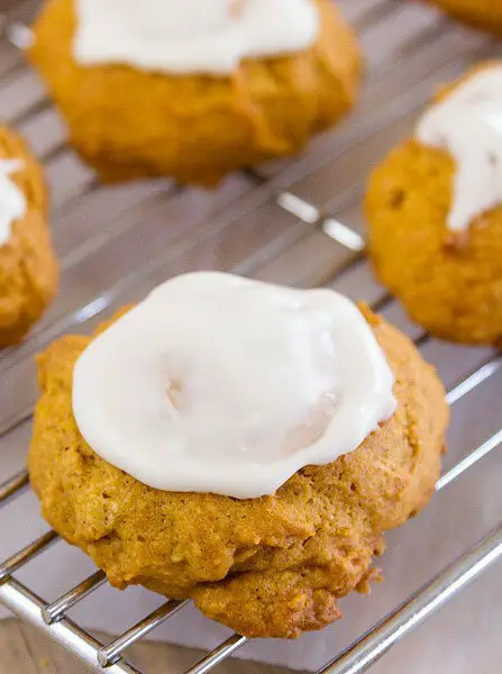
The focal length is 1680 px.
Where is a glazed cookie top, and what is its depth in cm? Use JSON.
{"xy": [230, 384], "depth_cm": 27.3}
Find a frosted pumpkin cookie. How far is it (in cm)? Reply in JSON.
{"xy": [238, 448], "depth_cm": 27.0}
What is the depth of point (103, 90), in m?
0.333
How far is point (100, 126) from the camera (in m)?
0.335
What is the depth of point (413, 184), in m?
0.318
